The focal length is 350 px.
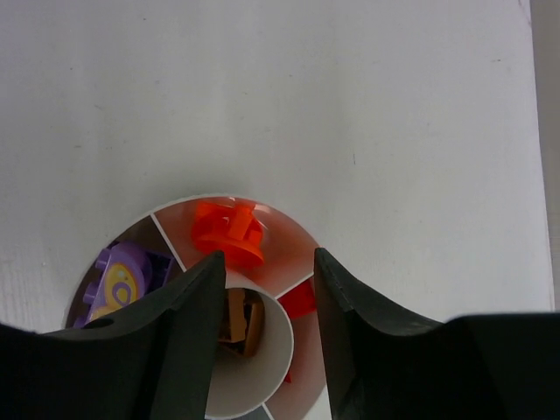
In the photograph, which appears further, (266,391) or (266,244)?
(266,244)

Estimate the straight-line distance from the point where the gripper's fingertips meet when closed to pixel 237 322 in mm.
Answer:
53

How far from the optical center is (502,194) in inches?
15.47

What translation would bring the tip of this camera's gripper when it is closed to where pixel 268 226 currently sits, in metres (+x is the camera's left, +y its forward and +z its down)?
(0.003, 0.062, -0.011)

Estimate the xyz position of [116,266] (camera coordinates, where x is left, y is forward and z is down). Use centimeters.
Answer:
(7.0, 14.6, 2.3)

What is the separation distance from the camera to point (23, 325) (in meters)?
0.23

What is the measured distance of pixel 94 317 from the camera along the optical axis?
14.4cm

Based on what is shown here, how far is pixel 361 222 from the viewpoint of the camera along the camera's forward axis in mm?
321

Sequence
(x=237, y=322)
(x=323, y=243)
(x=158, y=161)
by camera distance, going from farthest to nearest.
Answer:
(x=323, y=243) → (x=158, y=161) → (x=237, y=322)

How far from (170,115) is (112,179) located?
0.06 m

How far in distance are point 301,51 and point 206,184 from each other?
141 mm

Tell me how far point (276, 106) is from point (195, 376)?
0.23 m

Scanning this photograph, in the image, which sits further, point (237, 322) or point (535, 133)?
point (535, 133)

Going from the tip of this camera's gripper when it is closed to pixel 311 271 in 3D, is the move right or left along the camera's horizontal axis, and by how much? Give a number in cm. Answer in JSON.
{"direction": "right", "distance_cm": 2.2}

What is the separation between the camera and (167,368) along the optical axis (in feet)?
0.25

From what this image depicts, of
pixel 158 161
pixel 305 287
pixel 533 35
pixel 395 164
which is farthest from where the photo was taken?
pixel 533 35

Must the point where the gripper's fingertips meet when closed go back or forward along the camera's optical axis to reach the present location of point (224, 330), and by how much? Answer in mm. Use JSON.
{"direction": "forward", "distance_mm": 30}

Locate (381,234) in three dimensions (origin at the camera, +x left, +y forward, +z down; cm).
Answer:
(-9.5, 32.9, 2.1)

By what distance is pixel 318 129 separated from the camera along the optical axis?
0.30 metres

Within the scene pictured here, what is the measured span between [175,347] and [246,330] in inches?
4.49

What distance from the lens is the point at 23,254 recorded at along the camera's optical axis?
0.736ft

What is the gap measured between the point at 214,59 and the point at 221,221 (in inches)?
5.64

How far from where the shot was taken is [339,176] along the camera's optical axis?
0.31 meters

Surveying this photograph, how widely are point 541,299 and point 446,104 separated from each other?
273 millimetres

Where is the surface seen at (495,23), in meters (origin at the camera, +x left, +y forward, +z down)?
(-0.241, 0.385, -0.213)

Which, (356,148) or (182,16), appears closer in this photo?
(182,16)

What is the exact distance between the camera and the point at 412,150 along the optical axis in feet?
1.12
